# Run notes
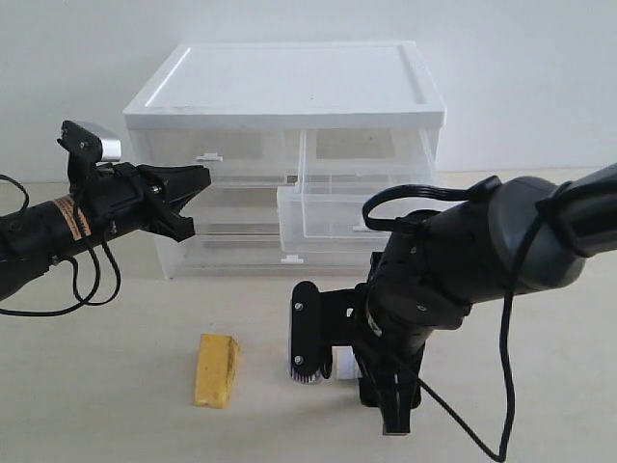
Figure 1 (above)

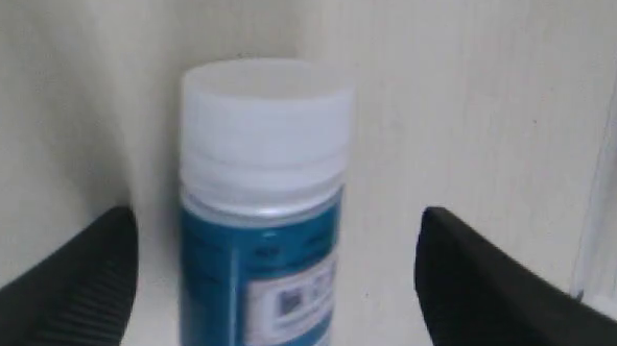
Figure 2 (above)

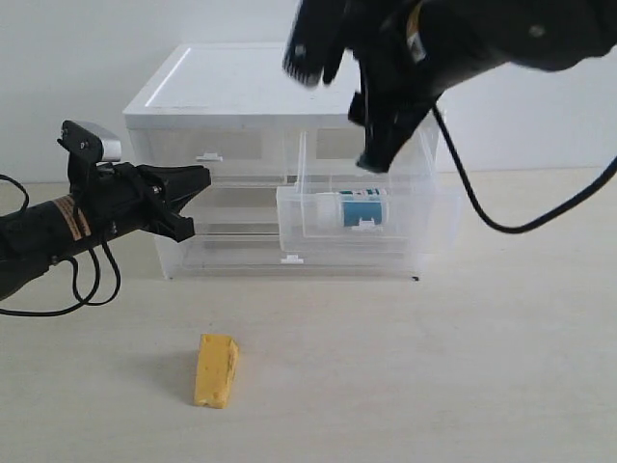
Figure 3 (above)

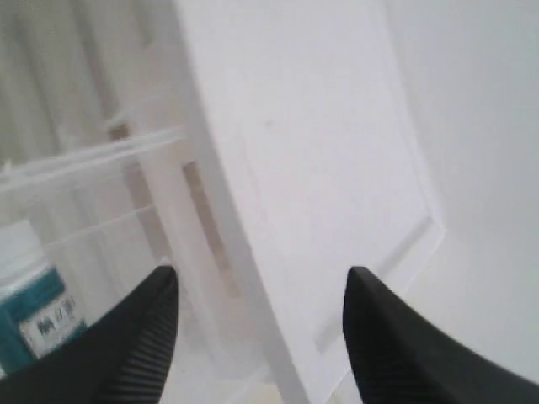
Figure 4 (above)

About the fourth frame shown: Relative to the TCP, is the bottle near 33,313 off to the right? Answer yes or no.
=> No.
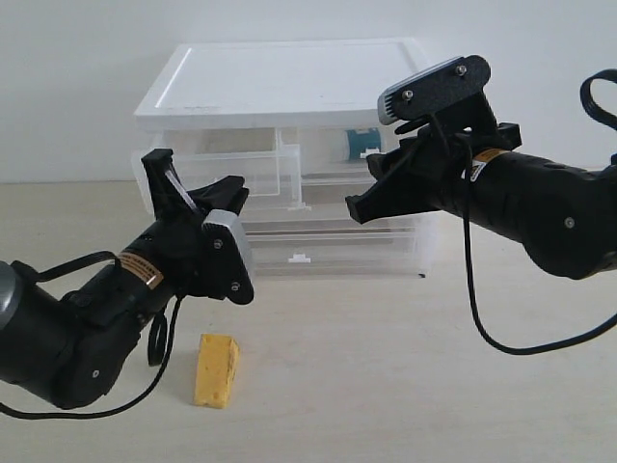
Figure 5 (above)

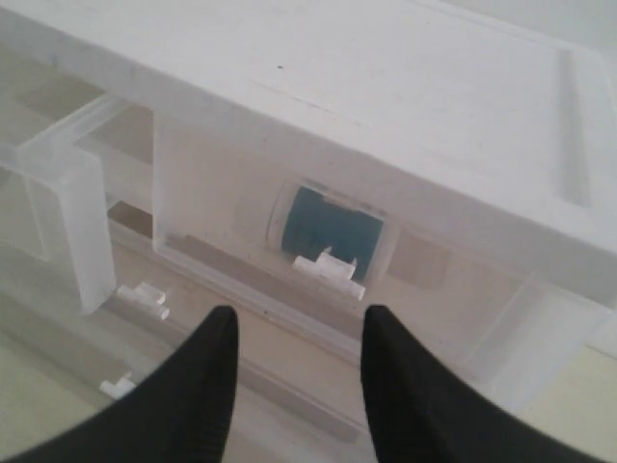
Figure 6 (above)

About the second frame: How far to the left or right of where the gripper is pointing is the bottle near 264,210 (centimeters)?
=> 0.4 centimetres to the left.
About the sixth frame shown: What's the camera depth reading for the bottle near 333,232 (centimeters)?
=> Around 19.1 centimetres.
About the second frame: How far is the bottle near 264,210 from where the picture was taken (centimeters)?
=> Around 9.8 centimetres.
